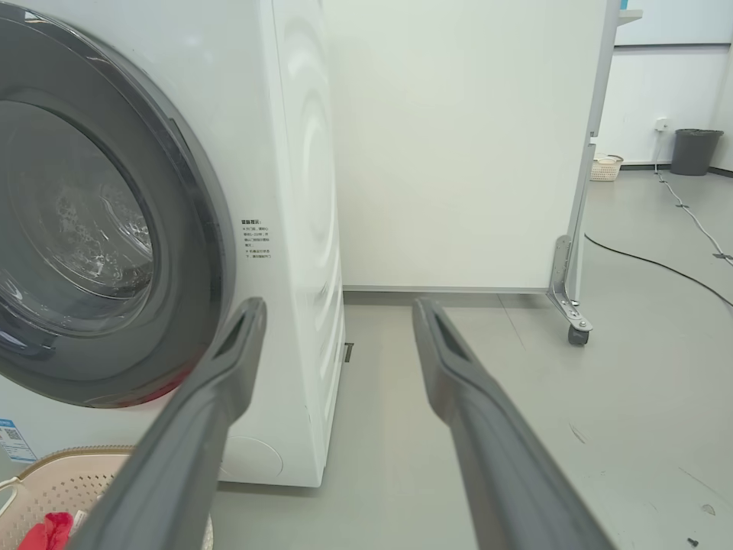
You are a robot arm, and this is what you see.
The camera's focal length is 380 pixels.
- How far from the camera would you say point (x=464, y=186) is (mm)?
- 987 mm
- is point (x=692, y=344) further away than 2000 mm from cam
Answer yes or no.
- no
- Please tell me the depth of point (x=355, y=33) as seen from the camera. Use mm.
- 883 mm
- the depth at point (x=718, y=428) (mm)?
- 691 mm
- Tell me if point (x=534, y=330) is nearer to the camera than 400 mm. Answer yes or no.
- no
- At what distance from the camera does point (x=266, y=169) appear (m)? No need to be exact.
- 0.38 m
